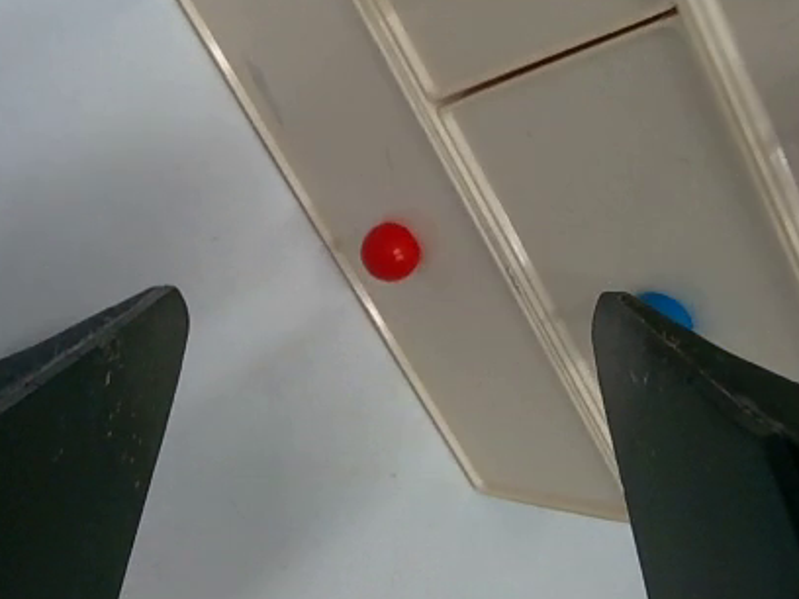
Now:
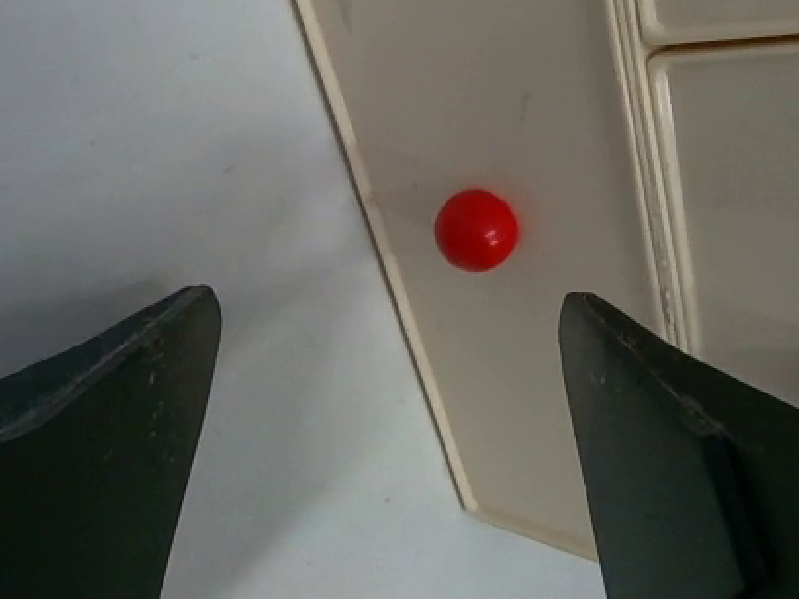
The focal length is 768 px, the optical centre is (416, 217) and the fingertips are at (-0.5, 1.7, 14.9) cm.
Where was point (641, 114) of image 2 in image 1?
[445, 149]
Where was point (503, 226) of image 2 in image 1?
[406, 245]
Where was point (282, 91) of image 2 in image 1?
[254, 179]
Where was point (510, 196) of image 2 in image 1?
[408, 223]
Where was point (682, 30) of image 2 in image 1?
[448, 87]
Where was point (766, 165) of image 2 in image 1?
[529, 164]
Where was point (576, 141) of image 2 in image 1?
[423, 174]
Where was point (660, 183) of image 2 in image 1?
[478, 194]
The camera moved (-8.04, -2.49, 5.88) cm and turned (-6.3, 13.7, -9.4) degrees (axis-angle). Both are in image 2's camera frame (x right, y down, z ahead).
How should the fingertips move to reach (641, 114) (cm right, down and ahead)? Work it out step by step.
Same point in image 1: (445, 149)
Lens distortion: small
Corrected for the turn = (445, 149) rotated by (6.3, -13.7, 9.4) degrees = (277, 51)
Parallax in x = 277 - 641 = -364 px
Pixels from centre = 277 - 416 = -139 px
Depth = (focal length * move right - pixels from centre * move ahead) / parallax = (768 * (-8.04) - (-139) * 5.88) / (-364) = (-6174.72 - (-817.32)) / (-364) = -5357.4 / (-364) = 14.7 cm
Right of the camera = (x - centre x) * depth / focal length = (641 - 416) * 14.7 / 768 = 4.3 cm
Down from the camera = (y - centre y) * depth / focal length = (114 - 217) * 14.7 / 768 = -2.0 cm
Offset = (right, down, depth) - fingertips = (4.3, -2.0, 14.7) - (-0.5, 1.7, 14.9) = (4.8, -3.7, -0.2) cm
If I closed now, would that point be between the fingertips? no
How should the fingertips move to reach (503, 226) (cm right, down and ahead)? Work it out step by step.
Same point in image 1: (406, 245)
Lens distortion: small
Corrected for the turn = (406, 245) rotated by (6.3, -13.7, 9.4) degrees = (221, 142)
Parallax in x = 221 - 503 = -282 px
Pixels from centre = 221 - 416 = -195 px
Depth = (focal length * move right - pixels from centre * move ahead) / parallax = (768 * (-8.04) - (-195) * 5.88) / (-282) = (-6174.72 - (-1146.6)) / (-282) = -5028.12 / (-282) = 17.8 cm
Right of the camera = (x - centre x) * depth / focal length = (503 - 416) * 17.8 / 768 = 2.0 cm
Down from the camera = (y - centre y) * depth / focal length = (226 - 217) * 17.8 / 768 = 0.2 cm
Offset = (right, down, depth) - fingertips = (2.0, 0.2, 17.8) - (-0.5, 1.7, 14.9) = (2.5, -1.5, 2.9) cm
If I closed now, would that point be between the fingertips? no
